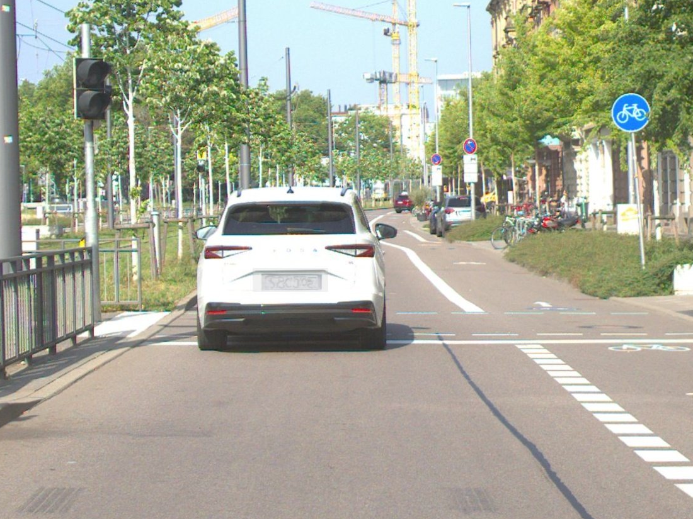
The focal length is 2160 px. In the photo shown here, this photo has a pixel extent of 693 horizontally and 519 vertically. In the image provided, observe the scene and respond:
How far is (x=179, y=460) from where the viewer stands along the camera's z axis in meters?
12.1

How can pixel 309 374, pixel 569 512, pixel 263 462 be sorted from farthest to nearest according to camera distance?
1. pixel 309 374
2. pixel 263 462
3. pixel 569 512

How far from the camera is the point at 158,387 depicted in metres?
16.6

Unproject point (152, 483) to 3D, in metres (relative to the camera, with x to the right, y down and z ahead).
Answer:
(-0.99, 1.14, 11.07)

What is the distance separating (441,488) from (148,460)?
195 cm

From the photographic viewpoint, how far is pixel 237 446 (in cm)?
1272

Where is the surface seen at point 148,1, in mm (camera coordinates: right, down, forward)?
(-3203, -4155, 34887)

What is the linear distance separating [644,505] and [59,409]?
574 cm

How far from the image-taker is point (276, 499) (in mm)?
10508

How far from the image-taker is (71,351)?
65.5ft

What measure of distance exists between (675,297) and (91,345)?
11927mm

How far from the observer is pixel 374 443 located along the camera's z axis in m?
12.8

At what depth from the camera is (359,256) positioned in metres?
19.6

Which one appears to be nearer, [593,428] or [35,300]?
[593,428]

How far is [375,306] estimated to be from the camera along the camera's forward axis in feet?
64.0

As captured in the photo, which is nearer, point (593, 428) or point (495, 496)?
point (495, 496)

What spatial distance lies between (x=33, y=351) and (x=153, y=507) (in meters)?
8.11

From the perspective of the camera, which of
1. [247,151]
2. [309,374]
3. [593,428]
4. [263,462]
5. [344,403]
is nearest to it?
[263,462]

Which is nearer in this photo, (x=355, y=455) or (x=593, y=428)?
(x=355, y=455)

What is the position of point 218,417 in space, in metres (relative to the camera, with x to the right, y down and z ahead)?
(-0.85, 1.04, 14.33)

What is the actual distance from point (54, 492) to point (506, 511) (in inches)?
90.4

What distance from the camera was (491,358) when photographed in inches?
763

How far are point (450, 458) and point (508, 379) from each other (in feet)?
16.5
